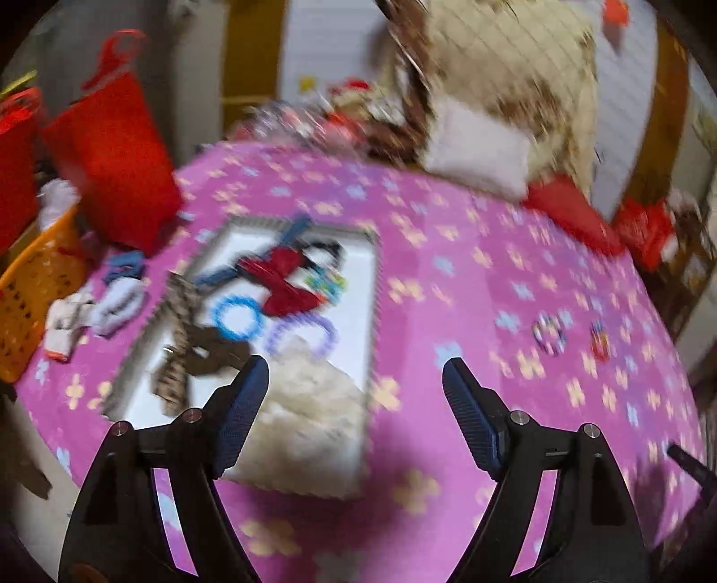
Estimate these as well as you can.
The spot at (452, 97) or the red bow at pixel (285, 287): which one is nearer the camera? Looks like the red bow at pixel (285, 287).
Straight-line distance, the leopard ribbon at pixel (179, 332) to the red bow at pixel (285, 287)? About 5.1 in, straight-line.
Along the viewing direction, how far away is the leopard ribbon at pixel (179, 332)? Somewhere near 9.3 in.
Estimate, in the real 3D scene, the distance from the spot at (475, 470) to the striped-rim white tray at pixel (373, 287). Somewhere around 9.1 in.
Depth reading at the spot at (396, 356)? Estimated at 11.1 in.
